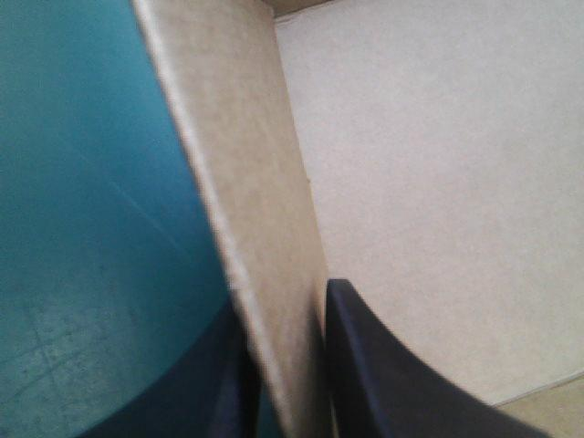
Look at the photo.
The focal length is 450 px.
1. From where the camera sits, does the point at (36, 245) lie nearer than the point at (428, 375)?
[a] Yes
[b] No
[b]
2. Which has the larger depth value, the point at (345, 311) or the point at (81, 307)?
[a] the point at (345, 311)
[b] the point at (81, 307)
[b]
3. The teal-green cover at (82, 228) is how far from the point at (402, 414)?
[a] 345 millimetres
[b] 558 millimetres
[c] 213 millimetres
[c]
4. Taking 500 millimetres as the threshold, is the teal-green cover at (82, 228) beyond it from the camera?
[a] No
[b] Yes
[a]
